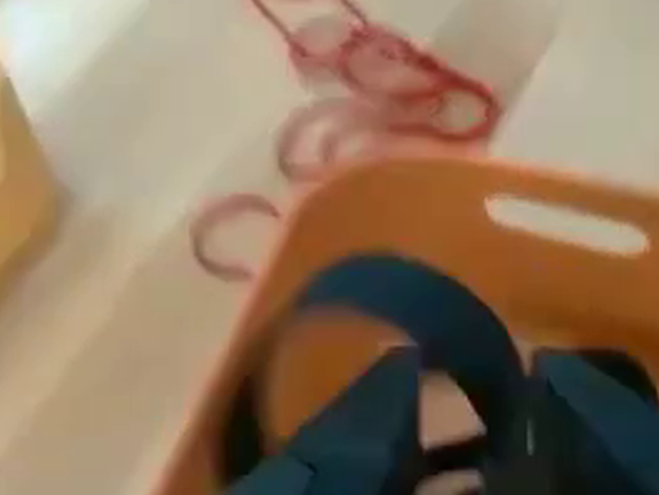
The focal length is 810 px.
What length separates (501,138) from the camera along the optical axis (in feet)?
1.053

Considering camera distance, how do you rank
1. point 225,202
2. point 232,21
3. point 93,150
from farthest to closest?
point 232,21
point 93,150
point 225,202

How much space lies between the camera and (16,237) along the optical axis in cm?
31.1

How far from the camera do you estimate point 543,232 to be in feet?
0.775

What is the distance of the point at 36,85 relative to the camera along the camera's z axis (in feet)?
1.230

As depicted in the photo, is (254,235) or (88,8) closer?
(254,235)

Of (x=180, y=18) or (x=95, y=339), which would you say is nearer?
(x=95, y=339)

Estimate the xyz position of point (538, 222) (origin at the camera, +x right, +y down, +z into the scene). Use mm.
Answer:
(62, -7, 235)

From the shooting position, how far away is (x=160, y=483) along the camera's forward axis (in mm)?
195

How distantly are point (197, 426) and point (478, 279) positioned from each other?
10.7 centimetres

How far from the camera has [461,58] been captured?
13.61 inches

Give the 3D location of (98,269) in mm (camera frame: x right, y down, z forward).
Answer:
(-88, 9, 317)

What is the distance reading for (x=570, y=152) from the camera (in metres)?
0.312

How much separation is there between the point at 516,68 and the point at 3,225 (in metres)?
0.211

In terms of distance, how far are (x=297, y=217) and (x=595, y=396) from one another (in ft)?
0.469

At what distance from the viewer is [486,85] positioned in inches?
13.23

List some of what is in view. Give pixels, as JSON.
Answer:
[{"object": "black rubber band", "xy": [394, 307]}]

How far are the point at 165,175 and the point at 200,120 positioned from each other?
0.030 meters
